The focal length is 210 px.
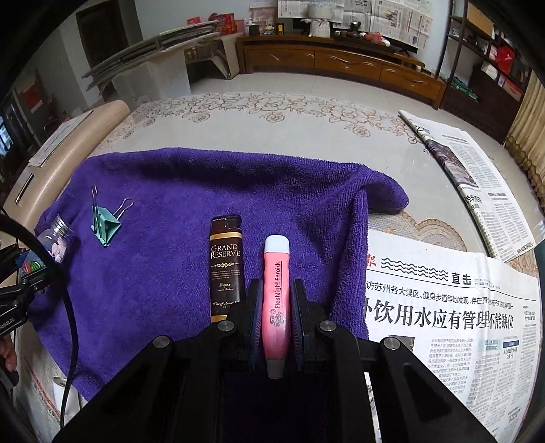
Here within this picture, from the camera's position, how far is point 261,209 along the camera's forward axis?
0.160 m

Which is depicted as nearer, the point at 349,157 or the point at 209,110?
the point at 349,157

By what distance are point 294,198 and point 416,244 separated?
0.357ft

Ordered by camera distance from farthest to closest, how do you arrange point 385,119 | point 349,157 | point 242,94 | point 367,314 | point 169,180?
1. point 242,94
2. point 385,119
3. point 349,157
4. point 169,180
5. point 367,314

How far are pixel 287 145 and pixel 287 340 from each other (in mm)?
188

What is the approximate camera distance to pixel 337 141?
0.712 feet

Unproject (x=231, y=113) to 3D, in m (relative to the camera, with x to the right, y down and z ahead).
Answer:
(-0.064, -0.171, 0.262)

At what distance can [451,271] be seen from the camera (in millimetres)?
130

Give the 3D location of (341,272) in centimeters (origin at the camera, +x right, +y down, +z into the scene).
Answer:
(3.6, 2.2, 11.2)

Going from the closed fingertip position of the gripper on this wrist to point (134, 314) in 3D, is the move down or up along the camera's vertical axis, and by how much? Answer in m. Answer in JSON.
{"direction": "down", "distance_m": 0.023}

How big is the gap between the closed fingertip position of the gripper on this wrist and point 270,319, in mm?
23

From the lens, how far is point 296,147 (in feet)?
0.693

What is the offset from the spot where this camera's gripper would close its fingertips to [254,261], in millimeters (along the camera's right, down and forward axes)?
(-16, -17, 11)

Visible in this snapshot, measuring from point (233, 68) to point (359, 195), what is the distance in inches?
77.59

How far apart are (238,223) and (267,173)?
42 millimetres

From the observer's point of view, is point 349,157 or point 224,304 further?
point 349,157

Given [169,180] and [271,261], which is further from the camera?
[169,180]

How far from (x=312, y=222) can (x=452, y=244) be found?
0.139 m

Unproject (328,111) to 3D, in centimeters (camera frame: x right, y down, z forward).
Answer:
(7.4, -17.3, 25.7)

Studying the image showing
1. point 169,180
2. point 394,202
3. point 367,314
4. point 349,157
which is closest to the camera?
point 367,314

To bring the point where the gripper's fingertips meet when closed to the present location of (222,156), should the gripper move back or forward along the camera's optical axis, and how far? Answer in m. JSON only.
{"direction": "forward", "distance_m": 0.024}

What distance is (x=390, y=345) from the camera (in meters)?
0.061

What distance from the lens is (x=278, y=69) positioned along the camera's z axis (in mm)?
1427

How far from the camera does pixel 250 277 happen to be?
134 millimetres

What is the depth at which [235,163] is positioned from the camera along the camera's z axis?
15.2cm

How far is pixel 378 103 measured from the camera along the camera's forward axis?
1.148 m

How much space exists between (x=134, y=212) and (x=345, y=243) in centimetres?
18.6
